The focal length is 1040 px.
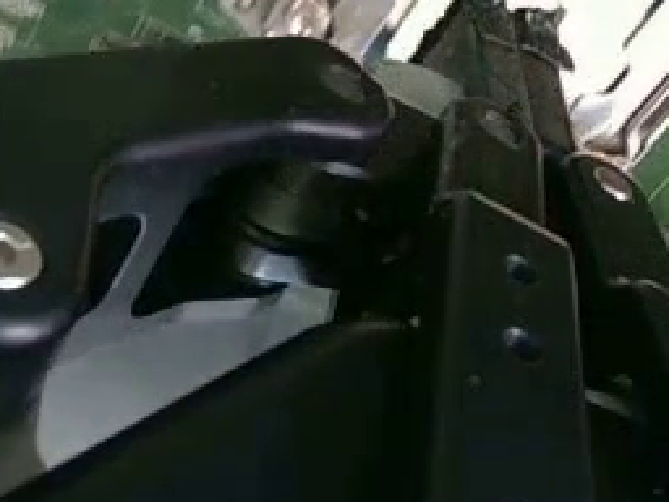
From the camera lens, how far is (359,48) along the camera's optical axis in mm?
202

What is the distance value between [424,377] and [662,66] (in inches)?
5.62

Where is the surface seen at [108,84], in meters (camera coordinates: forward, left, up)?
(0.093, 0.020, 0.015)

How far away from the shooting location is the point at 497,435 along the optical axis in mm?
73

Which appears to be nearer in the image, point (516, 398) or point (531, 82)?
point (516, 398)

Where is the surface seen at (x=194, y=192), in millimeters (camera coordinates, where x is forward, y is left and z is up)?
(97, 13, 6)

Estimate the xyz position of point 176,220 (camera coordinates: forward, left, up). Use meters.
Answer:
(0.098, 0.014, 0.003)

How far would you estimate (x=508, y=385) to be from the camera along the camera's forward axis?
0.257 feet

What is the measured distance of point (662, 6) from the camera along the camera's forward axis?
0.626 ft

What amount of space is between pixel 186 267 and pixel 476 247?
0.030 meters

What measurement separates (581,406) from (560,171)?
49 mm

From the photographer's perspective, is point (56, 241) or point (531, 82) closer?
point (56, 241)

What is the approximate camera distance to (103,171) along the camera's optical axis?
8.4 cm

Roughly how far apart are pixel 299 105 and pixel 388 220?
0.016 m

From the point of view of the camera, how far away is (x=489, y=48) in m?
0.139

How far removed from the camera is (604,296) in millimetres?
103

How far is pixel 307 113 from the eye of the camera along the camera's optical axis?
104 mm

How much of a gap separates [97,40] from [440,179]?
0.424ft

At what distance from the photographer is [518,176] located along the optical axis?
0.370 ft

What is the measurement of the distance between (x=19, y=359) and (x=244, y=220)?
0.039 m
